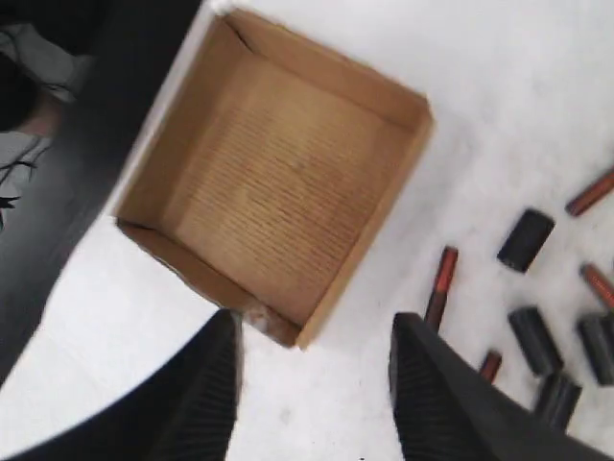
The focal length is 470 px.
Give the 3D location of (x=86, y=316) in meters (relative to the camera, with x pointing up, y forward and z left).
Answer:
(-0.068, 0.306, 0.142)

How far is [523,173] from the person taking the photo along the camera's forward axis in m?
0.241

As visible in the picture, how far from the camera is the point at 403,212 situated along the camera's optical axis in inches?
10.10

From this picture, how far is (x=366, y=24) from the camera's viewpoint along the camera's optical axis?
25.7 cm

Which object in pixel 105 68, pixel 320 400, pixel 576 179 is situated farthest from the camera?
pixel 105 68

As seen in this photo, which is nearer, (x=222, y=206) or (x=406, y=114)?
(x=406, y=114)

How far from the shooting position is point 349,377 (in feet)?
0.869

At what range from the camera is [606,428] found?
0.233m

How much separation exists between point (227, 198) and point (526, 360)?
0.182 m

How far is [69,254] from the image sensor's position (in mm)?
309

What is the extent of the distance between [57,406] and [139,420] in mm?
295

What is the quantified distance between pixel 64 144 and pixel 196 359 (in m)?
0.270

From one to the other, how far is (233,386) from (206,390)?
2.4cm

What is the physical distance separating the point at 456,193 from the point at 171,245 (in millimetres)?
161

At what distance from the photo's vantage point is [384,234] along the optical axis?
10.21 inches

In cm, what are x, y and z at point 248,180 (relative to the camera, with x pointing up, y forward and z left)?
(1.7, 27.6, 3.4)

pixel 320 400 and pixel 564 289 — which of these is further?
pixel 320 400

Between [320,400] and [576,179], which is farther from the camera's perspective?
[320,400]

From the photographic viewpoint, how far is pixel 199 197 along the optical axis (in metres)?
0.284

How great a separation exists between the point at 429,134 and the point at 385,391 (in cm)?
14.0

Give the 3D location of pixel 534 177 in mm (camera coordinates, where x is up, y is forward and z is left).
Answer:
(16, 240, -114)

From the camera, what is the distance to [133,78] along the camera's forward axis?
0.980 ft

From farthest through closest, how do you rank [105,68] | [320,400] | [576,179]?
[105,68], [320,400], [576,179]
